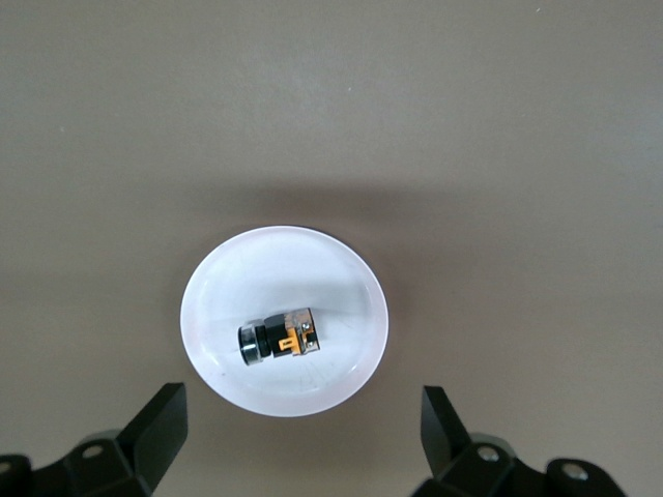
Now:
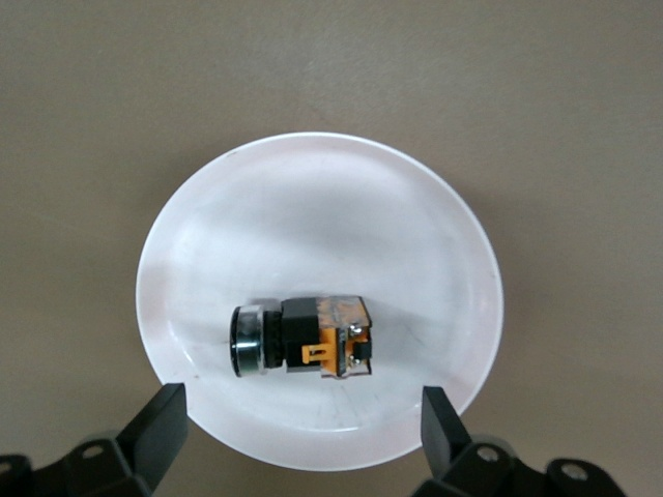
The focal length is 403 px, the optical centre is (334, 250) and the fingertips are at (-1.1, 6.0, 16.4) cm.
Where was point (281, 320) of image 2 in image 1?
[265, 329]
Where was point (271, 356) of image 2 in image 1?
[263, 350]
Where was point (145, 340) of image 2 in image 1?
[191, 357]
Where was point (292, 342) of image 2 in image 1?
[273, 340]
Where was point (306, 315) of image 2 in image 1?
[278, 324]
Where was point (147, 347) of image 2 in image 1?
[192, 361]
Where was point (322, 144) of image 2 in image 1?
[270, 231]
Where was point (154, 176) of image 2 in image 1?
[179, 263]
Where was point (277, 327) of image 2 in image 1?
[263, 334]
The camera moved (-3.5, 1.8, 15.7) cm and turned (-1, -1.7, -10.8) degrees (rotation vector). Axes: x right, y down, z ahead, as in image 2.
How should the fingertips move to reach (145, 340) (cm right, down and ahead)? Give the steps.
Same point in image 1: (191, 357)
Lens distortion: small
Corrected for the turn = (191, 357) rotated by (1, 1.7, 10.8) degrees = (188, 321)
Shift in x = 188 - 145 = 43 px
Pixels from centre = 188 - 334 = -146 px
Depth = (focal length * move right - pixels from centre * move ahead) / shift = (403 * (-3.5) - (-146) * 15.7) / 43 = (-1410.5 - (-2292.2)) / 43 = 881.7 / 43 = 20.5 cm
Right of the camera = (x - centre x) * depth / focal length = (145 - 334) * 20.5 / 403 = -9.6 cm
Down from the camera = (y - centre y) * depth / focal length = (340 - 250) * 20.5 / 403 = 4.6 cm
Offset = (right, down, depth) - fingertips = (-9.6, 4.6, 20.5) - (-1.1, 6.0, 16.4) = (-8.5, -1.4, 4.1) cm
Is that point where the fingertips would close? no
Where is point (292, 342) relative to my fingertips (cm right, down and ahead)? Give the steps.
Same point in image 1: (273, 340)
Lens distortion: small
Corrected for the turn = (273, 340) rotated by (1, 1.7, 10.8) degrees = (270, 321)
Shift in x = 270 - 292 = -22 px
Pixels from centre = 270 - 334 = -64 px
Depth = (focal length * move right - pixels from centre * move ahead) / shift = (403 * (-3.5) - (-64) * 15.7) / (-22) = (-1410.5 - (-1004.8)) / (-22) = -405.7 / (-22) = 18.4 cm
Right of the camera = (x - centre x) * depth / focal length = (292 - 334) * 18.4 / 403 = -1.9 cm
Down from the camera = (y - centre y) * depth / focal length = (342 - 250) * 18.4 / 403 = 4.2 cm
Offset = (right, down, depth) - fingertips = (-1.9, 4.2, 18.4) - (-1.1, 6.0, 16.4) = (-0.8, -1.8, 2.0) cm
Is that point where the fingertips would close? no
